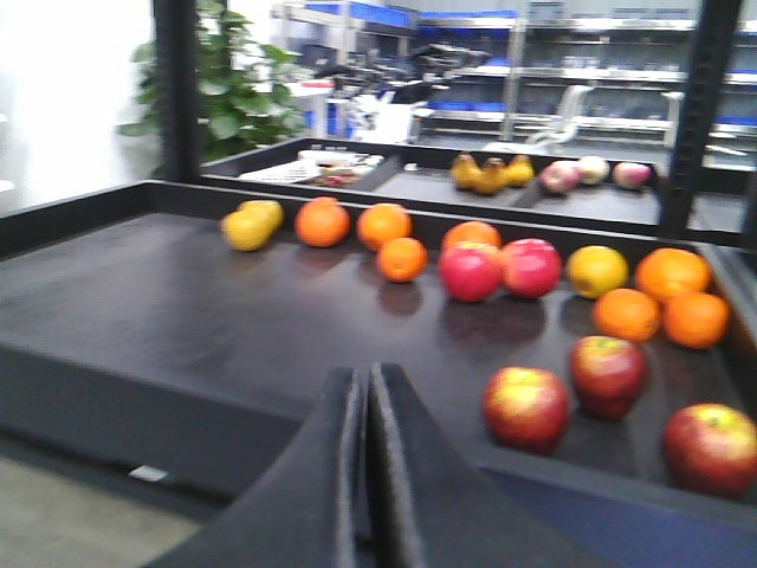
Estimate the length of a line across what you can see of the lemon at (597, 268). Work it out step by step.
Real span ≈ 8.3 cm
Endpoints: (571, 281), (622, 257)
Span in the image = sqrt((622 - 571)^2 + (281 - 257)^2) = 56 px
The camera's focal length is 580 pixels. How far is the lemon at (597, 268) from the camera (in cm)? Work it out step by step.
Depth = focal length * real span / span in the image = 580 * 8.3 / 56 = 86.0 cm
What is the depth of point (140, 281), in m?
0.925
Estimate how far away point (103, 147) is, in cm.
278.5
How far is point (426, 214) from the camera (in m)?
1.128
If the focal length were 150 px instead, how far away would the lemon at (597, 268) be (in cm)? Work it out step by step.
Depth = focal length * real span / span in the image = 150 * 8.3 / 56 = 22.2 cm
